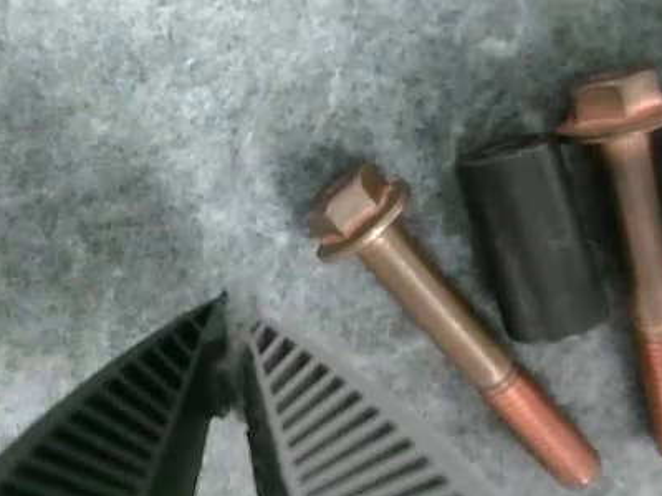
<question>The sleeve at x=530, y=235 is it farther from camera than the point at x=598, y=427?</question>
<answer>No.</answer>
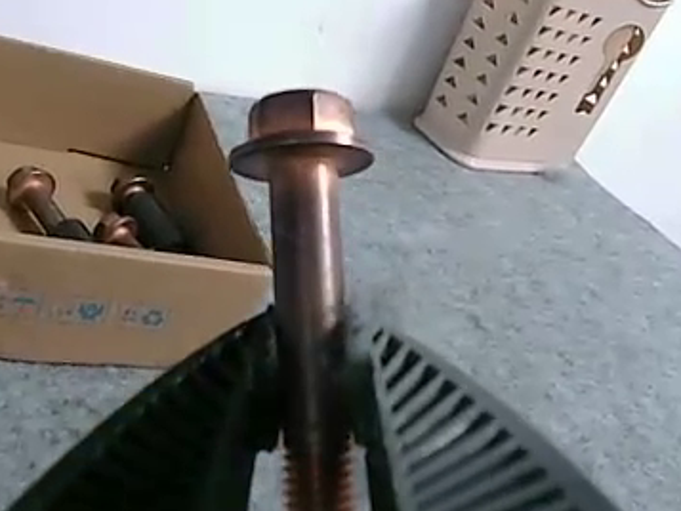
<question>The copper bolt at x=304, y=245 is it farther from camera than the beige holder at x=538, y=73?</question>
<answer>No.</answer>
